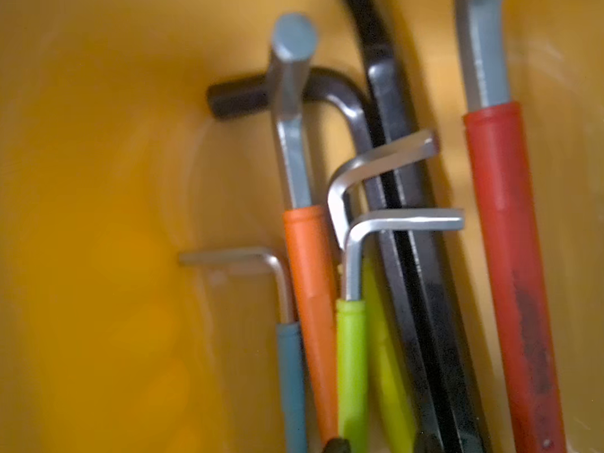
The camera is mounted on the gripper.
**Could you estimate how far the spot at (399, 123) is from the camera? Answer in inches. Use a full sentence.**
The range from the camera to the spot at (399, 123) is 3.6in.

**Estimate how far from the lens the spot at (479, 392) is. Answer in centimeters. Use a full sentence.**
Along the camera's viewing axis, the spot at (479, 392) is 9.6cm out.

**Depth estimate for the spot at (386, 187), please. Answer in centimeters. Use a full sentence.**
The camera sees the spot at (386, 187) at a depth of 9.3cm.

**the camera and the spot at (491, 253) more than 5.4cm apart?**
Yes

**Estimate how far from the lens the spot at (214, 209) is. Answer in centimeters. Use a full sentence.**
The estimated depth of the spot at (214, 209) from the camera is 10.8cm.

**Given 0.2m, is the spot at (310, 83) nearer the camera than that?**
Yes

